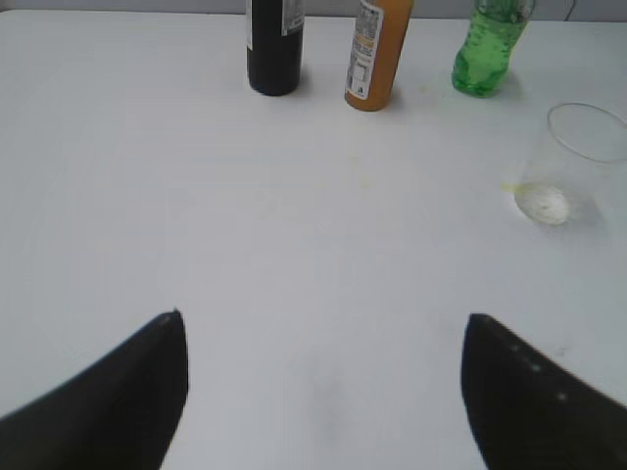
need to line the fingers up with the bottle at (382, 22), which way, left or right?
=> Right
Relative to the claw's center line in the wrist camera, how far up or down is the bottle at (382, 22)?
=> 8.2 cm up
Along the approach direction, how far must the gripper still advance to reach the bottle at (382, 22)?
=> 38.8 cm
